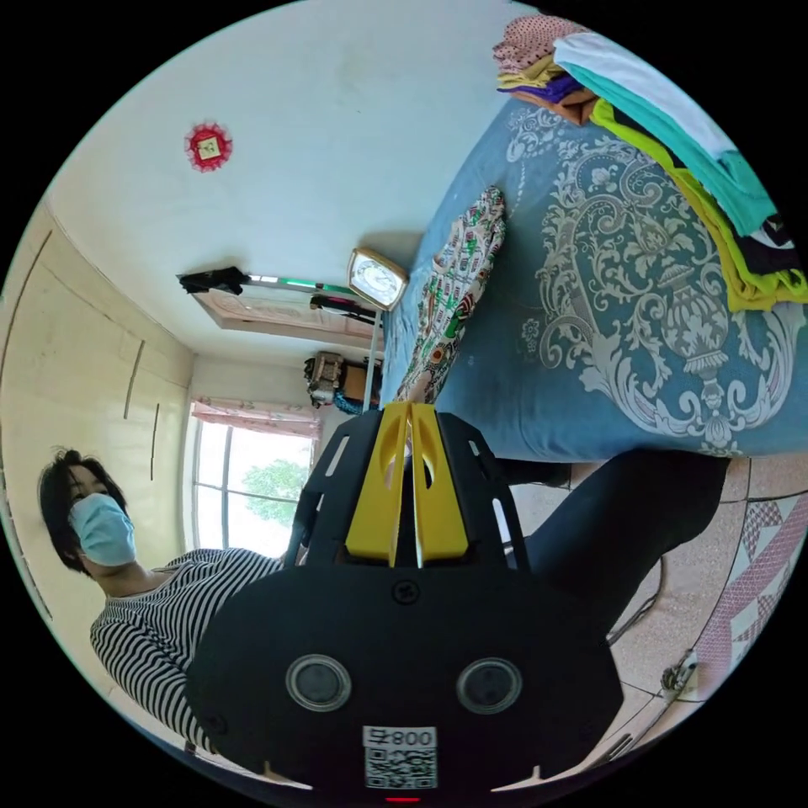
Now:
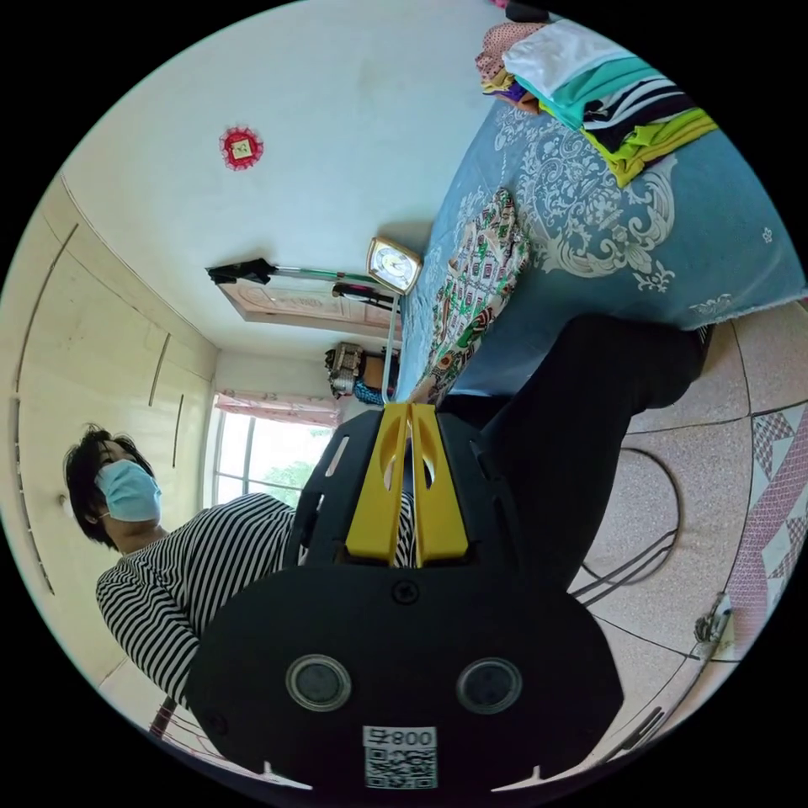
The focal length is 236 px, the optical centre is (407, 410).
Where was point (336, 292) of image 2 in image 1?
[314, 304]
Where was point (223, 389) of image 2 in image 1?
[199, 396]
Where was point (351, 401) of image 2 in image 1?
[331, 411]
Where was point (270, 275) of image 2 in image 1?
[243, 286]
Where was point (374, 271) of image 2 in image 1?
[355, 284]
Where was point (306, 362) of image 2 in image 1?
[285, 369]
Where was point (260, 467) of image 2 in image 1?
[239, 477]
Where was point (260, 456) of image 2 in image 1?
[239, 467]
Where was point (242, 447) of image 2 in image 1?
[221, 457]
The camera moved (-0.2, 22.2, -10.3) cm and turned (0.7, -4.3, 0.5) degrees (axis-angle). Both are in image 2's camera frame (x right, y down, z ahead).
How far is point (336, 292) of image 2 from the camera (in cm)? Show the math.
Match in image 1: (314, 304)
Lens distortion: too large to triangulate
Estimated depth: about 198.7 cm
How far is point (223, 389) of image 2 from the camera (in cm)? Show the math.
Match in image 1: (199, 396)
Lens distortion: too large to triangulate
Estimated depth: about 361.1 cm
